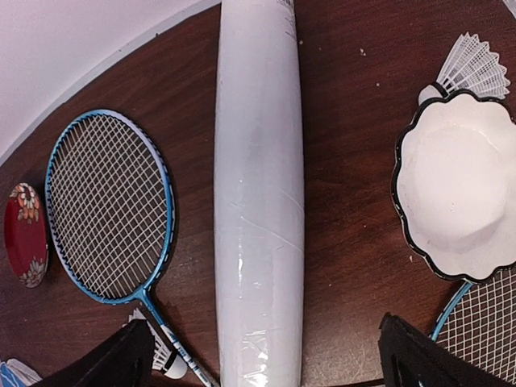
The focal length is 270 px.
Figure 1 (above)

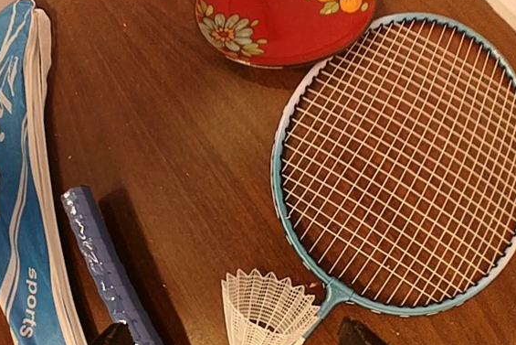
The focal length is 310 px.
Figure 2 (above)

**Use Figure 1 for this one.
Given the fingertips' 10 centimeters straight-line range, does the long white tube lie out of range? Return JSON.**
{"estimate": true}

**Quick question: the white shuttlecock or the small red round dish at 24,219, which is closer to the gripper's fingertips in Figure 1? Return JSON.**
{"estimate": "white shuttlecock"}

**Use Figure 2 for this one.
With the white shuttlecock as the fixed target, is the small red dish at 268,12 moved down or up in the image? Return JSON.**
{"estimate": "down"}

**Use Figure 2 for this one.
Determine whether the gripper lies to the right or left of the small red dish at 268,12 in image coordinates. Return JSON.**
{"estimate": "left"}

